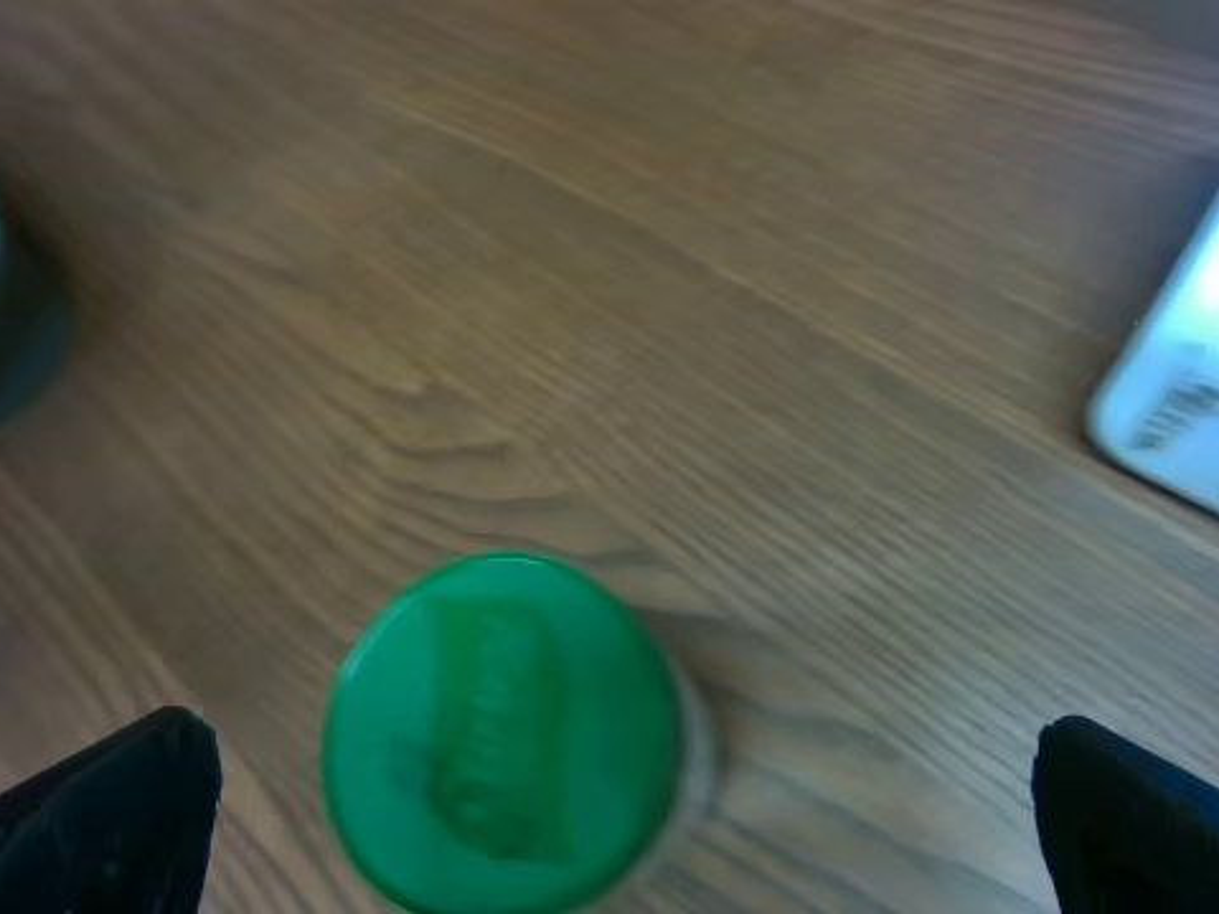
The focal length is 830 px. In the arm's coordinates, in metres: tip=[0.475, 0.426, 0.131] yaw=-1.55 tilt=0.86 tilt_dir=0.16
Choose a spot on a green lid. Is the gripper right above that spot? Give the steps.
Green lid: at (504, 732)
Spot straight below the gripper: (688, 776)
Gap right in the picture: about -0.033 m
Gap up in the picture: about 0.008 m
Picture right, in the arm's axes = (cos(yaw), sin(yaw)) = (cos(-1.55), sin(-1.55)) = (0.021, -1.000)
Picture up, in the arm's axes = (-sin(yaw), cos(yaw)) = (1.000, 0.021)
Move = gap right * picture right + gap up * picture up = -0.033 * (0.021, -1.000) + 0.008 * (1.000, 0.021) = (0.007, 0.033) m
New position = tip + move = (0.475, 0.426) + (0.007, 0.033) = (0.482, 0.459) m
Distance to move = sqrt(0.007^2 + 0.033^2) = 0.034 m
Lined up (within 0.02 m)? 0.034 >= 0.02, so no
